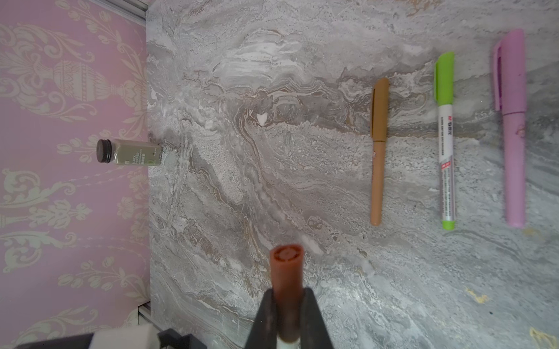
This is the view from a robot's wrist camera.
Compare the depth of pixel 128,285 and pixel 388,133; which is closer to the camera?
[A] pixel 128,285 [B] pixel 388,133
Answer: [B]
Tell me which of pixel 453,348 and pixel 142,59 sits nearer to the lens.
[A] pixel 142,59 [B] pixel 453,348
Answer: [B]
Depth reading at pixel 444,15?
[A] 19.4 centimeters [B] 9.3 centimeters
Answer: [A]
Please tell me the depth of pixel 322,286 as seen from the camera.
[A] 235.3 centimeters [B] 27.1 centimeters [C] 114.5 centimeters [D] 55.7 centimeters
Answer: [B]
Please give distance of pixel 128,285 from pixel 322,286.
[A] 55.5 centimeters [B] 37.3 centimeters [C] 16.8 centimeters [D] 25.0 centimeters
Answer: [A]
Tell me how far into the scene pixel 188,119 sits, measured from the camera.
[A] 81.2 centimeters [B] 145.4 centimeters [C] 45.3 centimeters
Answer: [C]
Please compute the straight-line distance between pixel 444,15 and pixel 388,133.
[A] 10.6 centimeters [B] 15.8 centimeters [C] 23.7 centimeters
Answer: [A]
dist pixel 142,59 to pixel 453,348?
[A] 349.0 centimeters [B] 214.4 centimeters [C] 131.7 centimeters [D] 80.9 centimeters
Answer: [D]
